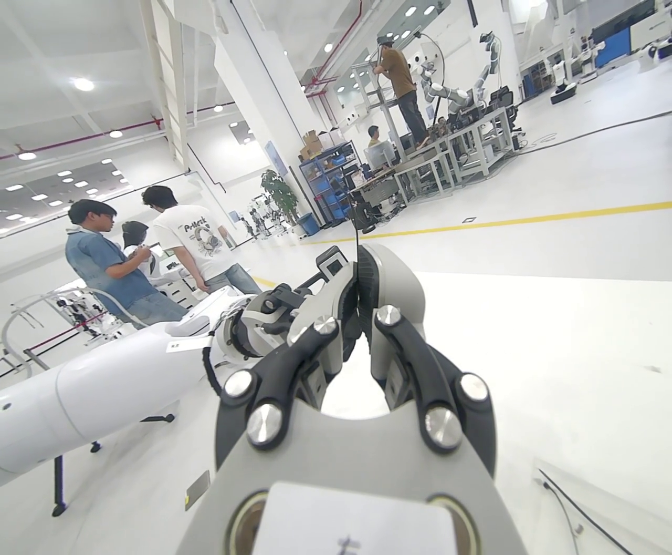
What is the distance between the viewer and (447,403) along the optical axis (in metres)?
0.06

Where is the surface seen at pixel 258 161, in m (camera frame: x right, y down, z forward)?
(-2.808, -2.798, 6.666)

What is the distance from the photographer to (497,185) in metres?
3.14

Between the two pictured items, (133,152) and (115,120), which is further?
(133,152)

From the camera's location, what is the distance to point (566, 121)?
3.85m

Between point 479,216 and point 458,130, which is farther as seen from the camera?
point 458,130

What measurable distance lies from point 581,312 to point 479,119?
4.07m

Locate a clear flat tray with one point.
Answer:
(604, 505)

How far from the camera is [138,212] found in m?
5.54

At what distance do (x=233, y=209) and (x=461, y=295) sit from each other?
703.8cm

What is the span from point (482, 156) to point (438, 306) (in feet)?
12.14

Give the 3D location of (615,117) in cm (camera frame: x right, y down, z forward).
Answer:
(340.6, -186.6, 306.8)

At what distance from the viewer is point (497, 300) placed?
0.49m

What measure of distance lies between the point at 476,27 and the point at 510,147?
296.8 cm

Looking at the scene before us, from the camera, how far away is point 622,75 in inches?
161.20

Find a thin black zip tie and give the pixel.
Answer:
[356, 225]

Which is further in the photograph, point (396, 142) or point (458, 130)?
point (396, 142)

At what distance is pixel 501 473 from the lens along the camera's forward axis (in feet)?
0.87

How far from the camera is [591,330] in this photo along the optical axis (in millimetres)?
355
